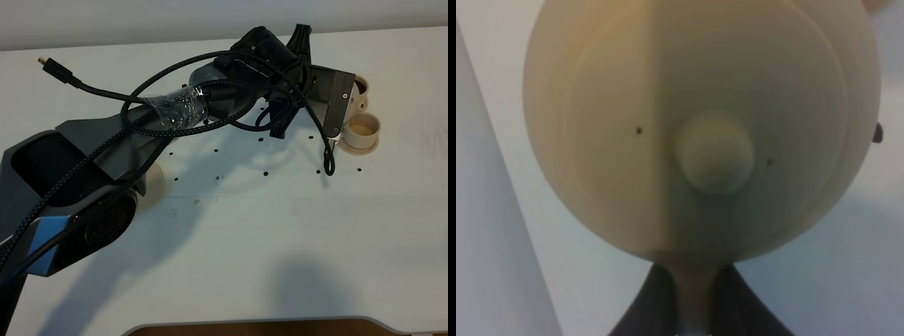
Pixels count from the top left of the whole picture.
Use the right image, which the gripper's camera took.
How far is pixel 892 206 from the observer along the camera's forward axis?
17.9 centimetres

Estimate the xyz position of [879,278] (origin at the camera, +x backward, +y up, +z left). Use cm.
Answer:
(-19.4, -5.1, -9.1)

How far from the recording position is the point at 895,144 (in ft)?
0.56

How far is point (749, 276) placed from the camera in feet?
0.78

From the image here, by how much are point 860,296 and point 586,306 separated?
16.7cm

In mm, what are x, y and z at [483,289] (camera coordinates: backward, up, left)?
(-267, -77, 122)

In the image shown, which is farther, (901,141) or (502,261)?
(502,261)

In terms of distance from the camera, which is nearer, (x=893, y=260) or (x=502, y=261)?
(x=893, y=260)

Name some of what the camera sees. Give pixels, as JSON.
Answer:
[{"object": "brown teapot", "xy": [701, 126]}]

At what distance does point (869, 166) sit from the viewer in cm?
17.9

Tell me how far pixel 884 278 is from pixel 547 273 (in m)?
0.20

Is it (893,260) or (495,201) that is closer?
(893,260)

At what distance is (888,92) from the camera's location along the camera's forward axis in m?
0.17

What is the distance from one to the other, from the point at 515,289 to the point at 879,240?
0.701 ft

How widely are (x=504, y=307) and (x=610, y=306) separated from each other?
66mm

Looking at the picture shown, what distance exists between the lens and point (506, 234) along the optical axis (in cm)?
27.2

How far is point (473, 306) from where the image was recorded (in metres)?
0.26

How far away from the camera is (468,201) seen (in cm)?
27.7
